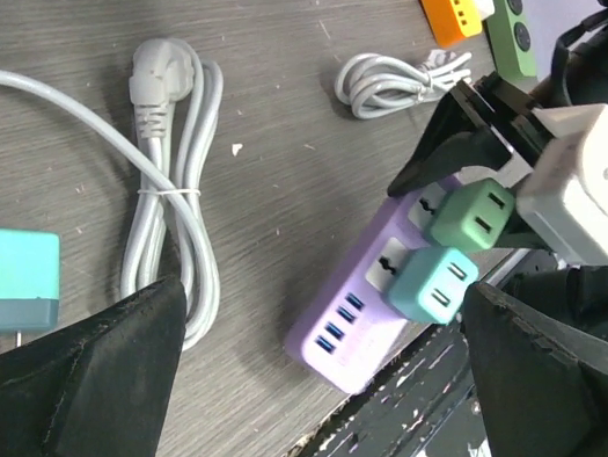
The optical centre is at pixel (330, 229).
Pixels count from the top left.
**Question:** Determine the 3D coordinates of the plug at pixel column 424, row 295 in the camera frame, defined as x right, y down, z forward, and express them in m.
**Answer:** (0.050, 0.035, 0.269)

